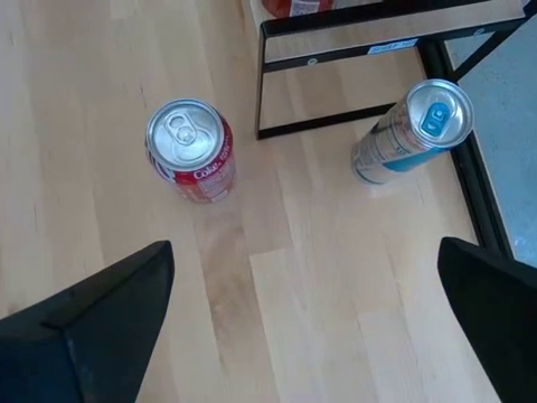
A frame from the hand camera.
**Question:** Left or right: which way must the jaws travel to line up with the silver can near (413, 132)? Tell me briefly.
**Answer:** The silver can near (413, 132)? right.

**Question:** According to the camera on the gripper, do we move up or down to point at the silver can near (413, 132)? Tell me briefly.
**Answer:** That's a move up.

**Question:** sideways move needed to align with the Coke can near (189, 150) in centimetres? Roughly is fine. Tell me briefly.
**Answer:** It comes to 7 cm to the left.

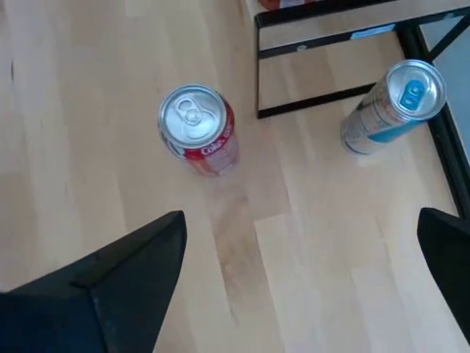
**Question:** Left or right: which way must the jaws travel to line up with the silver can near (397, 104)? Tell me briefly.
**Answer:** The silver can near (397, 104)? right.

**Question:** According to the camera on the gripper, do we move up or down to point at the silver can near (397, 104)? Tell me briefly.
**Answer:** That's a move up.

**Question:** sideways move needed to align with the red can near (197, 125) in centimetres? Roughly is fine. Tell me briefly.
**Answer:** It comes to 7 cm to the left.

